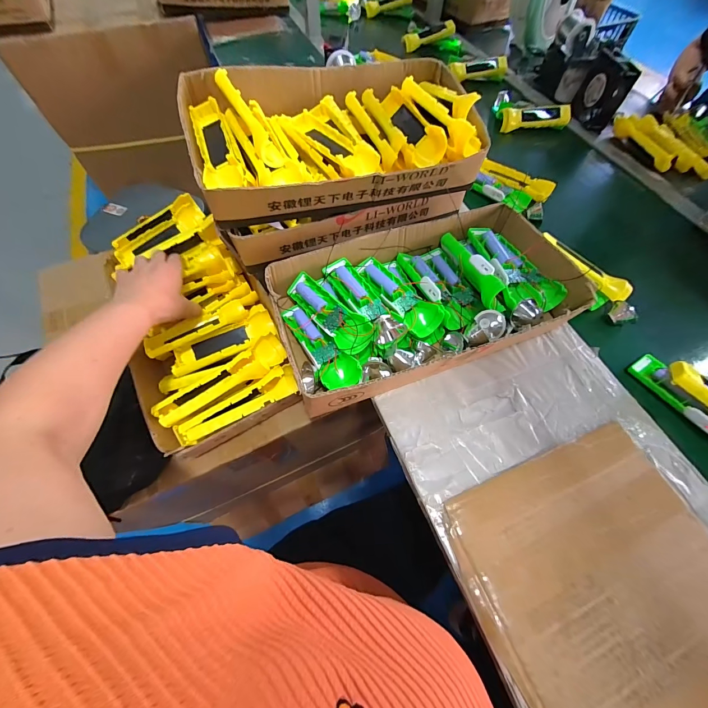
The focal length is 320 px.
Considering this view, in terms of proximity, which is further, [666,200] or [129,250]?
[666,200]

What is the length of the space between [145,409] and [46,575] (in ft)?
1.14

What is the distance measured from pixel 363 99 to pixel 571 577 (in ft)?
2.33

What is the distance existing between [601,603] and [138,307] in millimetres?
622

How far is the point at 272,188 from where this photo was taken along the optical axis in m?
0.41

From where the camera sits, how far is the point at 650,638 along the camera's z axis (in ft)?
1.03

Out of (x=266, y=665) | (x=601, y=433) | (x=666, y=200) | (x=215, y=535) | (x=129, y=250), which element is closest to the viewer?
(x=266, y=665)

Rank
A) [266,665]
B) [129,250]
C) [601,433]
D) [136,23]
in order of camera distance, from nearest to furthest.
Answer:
[266,665]
[601,433]
[129,250]
[136,23]

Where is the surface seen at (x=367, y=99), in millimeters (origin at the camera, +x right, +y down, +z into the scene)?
(21, -413, 514)

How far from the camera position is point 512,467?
0.40m

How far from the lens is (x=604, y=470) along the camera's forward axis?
391mm

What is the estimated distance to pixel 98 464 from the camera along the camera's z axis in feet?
1.31

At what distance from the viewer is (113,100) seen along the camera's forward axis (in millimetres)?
1066

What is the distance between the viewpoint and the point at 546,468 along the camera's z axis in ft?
1.29

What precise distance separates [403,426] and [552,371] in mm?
241

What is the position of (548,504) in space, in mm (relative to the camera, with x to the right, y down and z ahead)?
(226, 175, 368)

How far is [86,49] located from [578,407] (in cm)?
157.6

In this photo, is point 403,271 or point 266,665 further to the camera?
point 403,271

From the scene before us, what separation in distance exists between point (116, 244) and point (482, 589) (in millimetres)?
747

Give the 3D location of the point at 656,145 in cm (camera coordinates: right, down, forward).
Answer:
(71.2, -49.1, 74.8)

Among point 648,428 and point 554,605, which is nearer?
point 554,605

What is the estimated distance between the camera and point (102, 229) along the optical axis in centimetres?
95.0

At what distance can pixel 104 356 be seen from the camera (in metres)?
0.34
